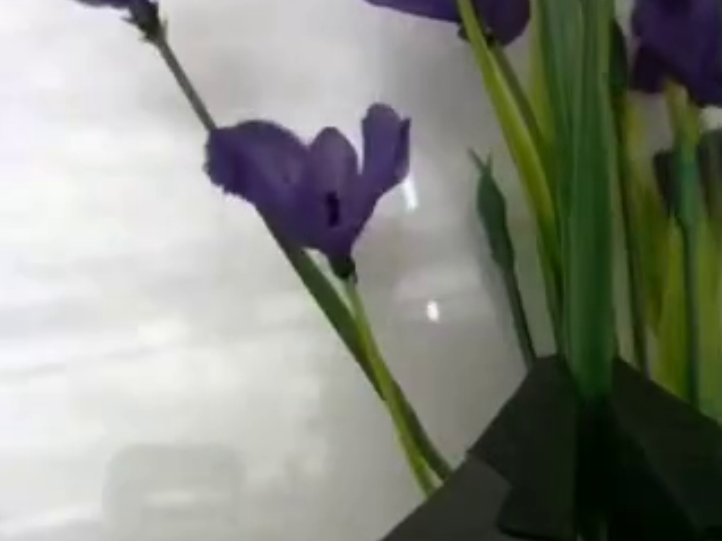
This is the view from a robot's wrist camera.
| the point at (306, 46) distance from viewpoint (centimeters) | 14.1 |
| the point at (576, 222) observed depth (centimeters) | 10.9 |
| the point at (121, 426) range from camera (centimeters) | 13.3 |
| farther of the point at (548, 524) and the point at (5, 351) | point at (5, 351) |
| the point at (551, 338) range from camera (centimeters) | 12.5 |
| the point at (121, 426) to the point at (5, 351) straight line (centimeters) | 2.3 |
